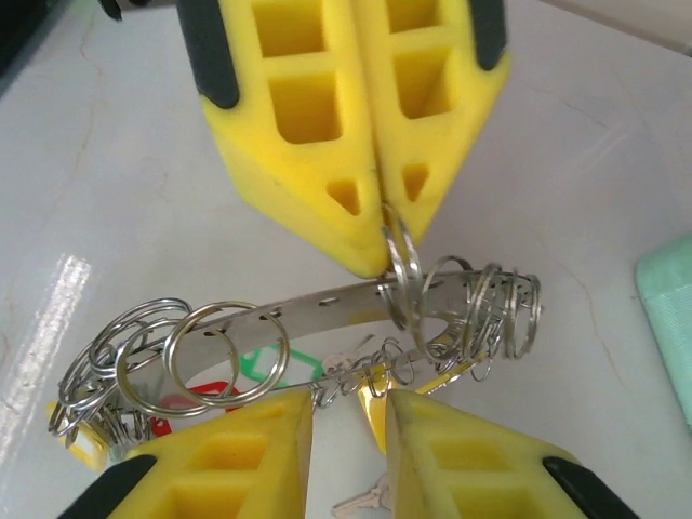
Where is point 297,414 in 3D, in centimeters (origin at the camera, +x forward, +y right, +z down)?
(7.7, -0.8, 2.8)

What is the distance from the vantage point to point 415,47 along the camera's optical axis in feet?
0.22

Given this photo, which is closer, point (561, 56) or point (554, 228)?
point (554, 228)

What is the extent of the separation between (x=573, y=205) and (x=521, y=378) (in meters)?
0.17

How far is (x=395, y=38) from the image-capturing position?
0.221ft

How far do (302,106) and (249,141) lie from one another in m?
0.01

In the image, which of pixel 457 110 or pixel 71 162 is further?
pixel 71 162

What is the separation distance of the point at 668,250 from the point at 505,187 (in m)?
0.13

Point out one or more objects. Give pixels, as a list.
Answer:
- split ring (400, 261)
- keyring (315, 300)

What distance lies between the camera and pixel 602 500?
54 mm

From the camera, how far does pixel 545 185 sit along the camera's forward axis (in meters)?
0.36

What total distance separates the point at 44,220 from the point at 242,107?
0.724 ft

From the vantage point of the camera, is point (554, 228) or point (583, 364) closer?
point (583, 364)

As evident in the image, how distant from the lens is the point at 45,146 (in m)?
0.25

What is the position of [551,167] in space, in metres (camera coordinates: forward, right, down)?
(0.371, 0.183, -0.081)

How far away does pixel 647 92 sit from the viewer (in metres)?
0.49

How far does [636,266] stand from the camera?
0.34m

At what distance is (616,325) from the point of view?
30.6 cm
